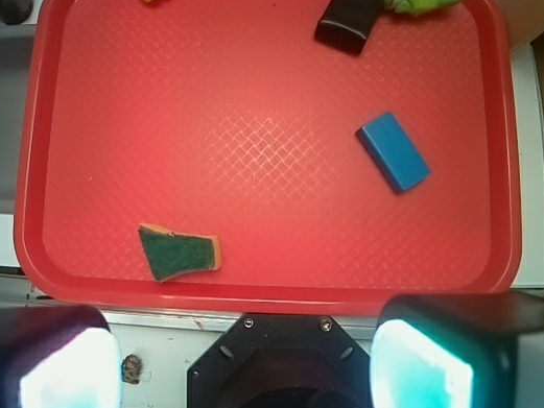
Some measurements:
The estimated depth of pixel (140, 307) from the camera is 26.5 cm.
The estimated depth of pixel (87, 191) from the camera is 27.8 cm.
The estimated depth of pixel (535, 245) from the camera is 30.2 cm.
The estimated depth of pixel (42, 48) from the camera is 27.4 cm.
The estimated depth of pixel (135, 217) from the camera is 27.8 cm.
